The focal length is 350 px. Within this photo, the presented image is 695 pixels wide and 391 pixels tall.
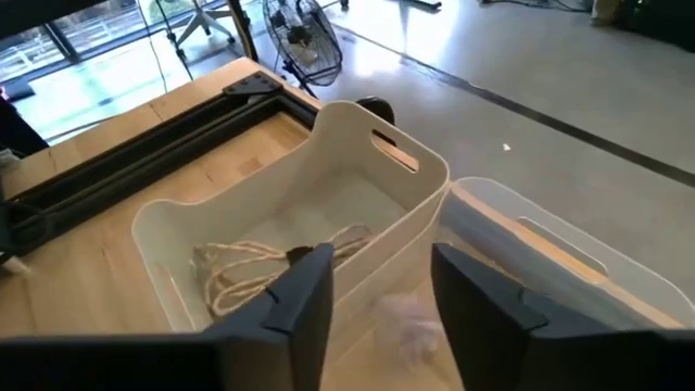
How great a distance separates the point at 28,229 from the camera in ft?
1.111

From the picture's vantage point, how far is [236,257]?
29.5cm

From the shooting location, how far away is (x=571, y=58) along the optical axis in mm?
1951

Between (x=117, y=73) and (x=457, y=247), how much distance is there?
3.002 metres

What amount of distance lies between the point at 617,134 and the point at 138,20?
3.383 meters

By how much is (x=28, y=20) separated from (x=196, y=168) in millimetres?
413

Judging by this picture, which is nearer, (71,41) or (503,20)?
(503,20)

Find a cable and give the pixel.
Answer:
(262, 257)

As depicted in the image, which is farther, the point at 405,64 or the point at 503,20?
the point at 503,20

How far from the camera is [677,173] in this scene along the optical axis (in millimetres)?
1341

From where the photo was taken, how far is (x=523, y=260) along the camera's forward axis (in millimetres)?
239

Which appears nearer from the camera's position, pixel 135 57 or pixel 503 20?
pixel 503 20

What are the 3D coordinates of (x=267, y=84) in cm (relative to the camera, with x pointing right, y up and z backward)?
(-11.3, 14.5, -45.6)

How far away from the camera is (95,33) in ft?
8.899

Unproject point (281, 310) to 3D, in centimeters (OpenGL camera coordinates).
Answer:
(-1.3, -2.1, -6.5)

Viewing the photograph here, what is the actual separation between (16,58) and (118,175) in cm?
323.6

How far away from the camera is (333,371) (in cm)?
23.4

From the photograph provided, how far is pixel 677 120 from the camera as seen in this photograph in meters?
1.532
